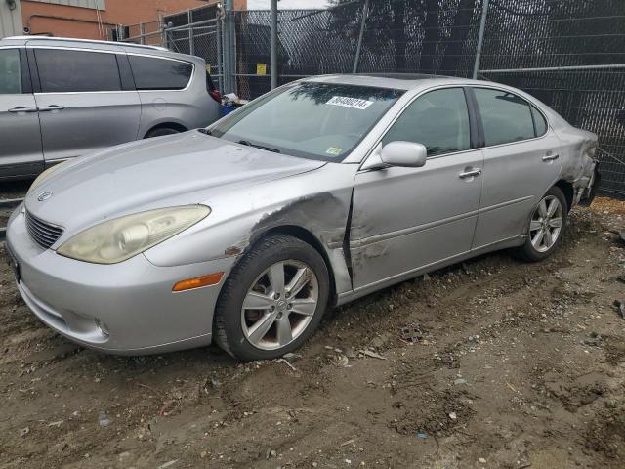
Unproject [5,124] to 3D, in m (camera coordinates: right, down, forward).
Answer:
(-3.29, -1.18, 5.64)

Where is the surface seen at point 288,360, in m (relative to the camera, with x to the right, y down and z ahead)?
(-0.14, 0.72, 3.01)

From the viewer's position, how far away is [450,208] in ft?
12.0

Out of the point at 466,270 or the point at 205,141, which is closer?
the point at 205,141

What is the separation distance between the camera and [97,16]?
17719mm

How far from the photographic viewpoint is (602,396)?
2.83 m

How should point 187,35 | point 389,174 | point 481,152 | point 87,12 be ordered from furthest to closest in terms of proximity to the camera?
point 87,12
point 187,35
point 481,152
point 389,174

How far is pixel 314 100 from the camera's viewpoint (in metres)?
3.88

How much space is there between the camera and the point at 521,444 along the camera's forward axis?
2.44 metres

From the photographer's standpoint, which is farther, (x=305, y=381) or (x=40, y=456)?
(x=305, y=381)

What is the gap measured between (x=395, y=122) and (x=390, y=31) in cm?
551

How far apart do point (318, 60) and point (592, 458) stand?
828cm

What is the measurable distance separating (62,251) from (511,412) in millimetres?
2373

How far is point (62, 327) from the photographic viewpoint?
2633mm

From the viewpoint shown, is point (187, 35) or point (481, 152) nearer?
point (481, 152)

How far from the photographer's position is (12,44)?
581cm

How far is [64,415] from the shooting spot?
2.52 metres

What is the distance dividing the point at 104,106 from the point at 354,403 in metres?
5.10

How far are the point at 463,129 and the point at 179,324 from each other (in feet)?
8.24

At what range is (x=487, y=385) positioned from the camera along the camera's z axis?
2.89 metres

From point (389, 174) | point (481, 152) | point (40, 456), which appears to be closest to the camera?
point (40, 456)

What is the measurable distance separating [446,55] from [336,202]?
556 cm

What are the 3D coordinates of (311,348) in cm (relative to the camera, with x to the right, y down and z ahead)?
(-1, 69, 317)
